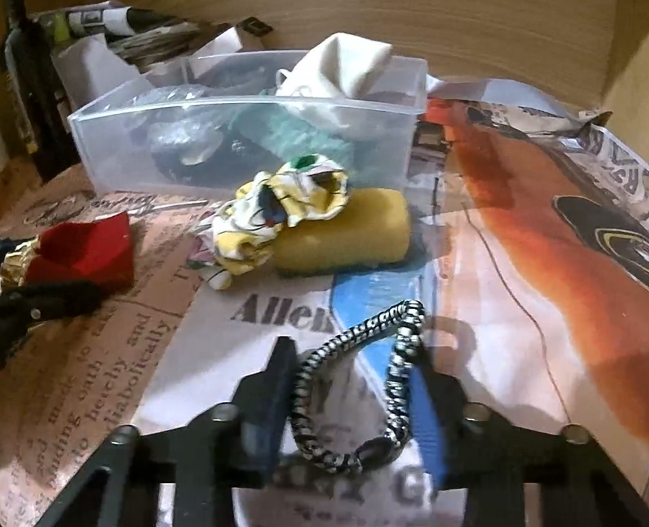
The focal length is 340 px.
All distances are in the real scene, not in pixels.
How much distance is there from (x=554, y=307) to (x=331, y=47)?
0.18 meters

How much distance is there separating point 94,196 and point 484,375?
31.8cm

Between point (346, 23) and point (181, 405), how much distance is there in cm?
41.7

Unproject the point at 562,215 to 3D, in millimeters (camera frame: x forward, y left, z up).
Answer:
(197, -167, 34)

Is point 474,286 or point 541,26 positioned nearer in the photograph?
point 474,286

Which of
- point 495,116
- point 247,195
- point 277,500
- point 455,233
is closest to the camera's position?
point 277,500

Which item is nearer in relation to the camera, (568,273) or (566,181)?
(568,273)

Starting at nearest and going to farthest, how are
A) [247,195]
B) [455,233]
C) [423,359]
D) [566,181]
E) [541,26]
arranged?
[423,359] → [247,195] → [455,233] → [566,181] → [541,26]

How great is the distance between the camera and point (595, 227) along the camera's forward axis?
18.7 cm

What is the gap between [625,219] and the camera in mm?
195

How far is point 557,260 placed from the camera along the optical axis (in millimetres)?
160

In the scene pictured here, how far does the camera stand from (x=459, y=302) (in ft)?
0.47

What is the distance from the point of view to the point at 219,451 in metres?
0.07

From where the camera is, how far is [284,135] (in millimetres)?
177

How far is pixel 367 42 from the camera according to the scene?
15.8 centimetres

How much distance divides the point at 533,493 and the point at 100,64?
506 millimetres

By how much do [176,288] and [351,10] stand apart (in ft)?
1.21

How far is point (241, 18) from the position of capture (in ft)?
1.18

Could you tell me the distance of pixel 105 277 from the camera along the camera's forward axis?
0.16m

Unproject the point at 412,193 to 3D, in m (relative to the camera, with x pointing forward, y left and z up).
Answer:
(0.224, -0.060, 0.048)

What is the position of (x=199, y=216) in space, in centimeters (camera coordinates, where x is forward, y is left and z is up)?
(21.1, 8.2, 3.0)

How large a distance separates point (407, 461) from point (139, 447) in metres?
0.08
